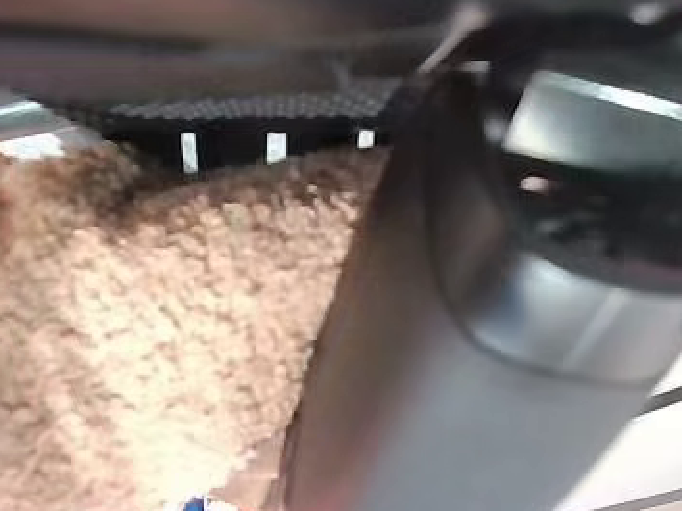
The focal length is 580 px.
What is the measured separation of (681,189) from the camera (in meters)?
0.067

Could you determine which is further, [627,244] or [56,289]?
[56,289]

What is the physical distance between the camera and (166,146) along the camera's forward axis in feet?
0.330

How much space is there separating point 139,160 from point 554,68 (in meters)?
0.069

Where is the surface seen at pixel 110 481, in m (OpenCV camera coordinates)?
(-0.043, 0.042, 0.104)

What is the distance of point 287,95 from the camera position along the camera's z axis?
71mm

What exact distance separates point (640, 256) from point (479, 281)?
16mm

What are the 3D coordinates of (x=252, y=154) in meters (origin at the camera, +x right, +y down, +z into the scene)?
(-0.016, -0.017, 0.100)

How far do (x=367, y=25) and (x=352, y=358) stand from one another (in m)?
0.047

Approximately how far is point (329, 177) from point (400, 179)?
2.5 centimetres

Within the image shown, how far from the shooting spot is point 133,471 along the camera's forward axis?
10.5cm

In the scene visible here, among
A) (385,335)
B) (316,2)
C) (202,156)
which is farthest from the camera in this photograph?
(202,156)

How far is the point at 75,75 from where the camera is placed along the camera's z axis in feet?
0.201

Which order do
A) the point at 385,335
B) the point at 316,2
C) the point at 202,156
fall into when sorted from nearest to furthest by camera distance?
the point at 316,2, the point at 385,335, the point at 202,156

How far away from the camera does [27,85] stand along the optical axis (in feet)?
0.202

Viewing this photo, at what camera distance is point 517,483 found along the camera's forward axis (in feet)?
0.263

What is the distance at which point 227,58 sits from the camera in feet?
0.204

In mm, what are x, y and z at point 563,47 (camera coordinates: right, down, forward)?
(21, -20, 59)

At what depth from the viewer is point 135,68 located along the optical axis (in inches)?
2.44

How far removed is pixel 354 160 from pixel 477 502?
2.19 inches

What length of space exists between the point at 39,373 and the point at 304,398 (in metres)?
0.047

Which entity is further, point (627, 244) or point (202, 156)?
point (202, 156)

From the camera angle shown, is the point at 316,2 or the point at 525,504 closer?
the point at 316,2
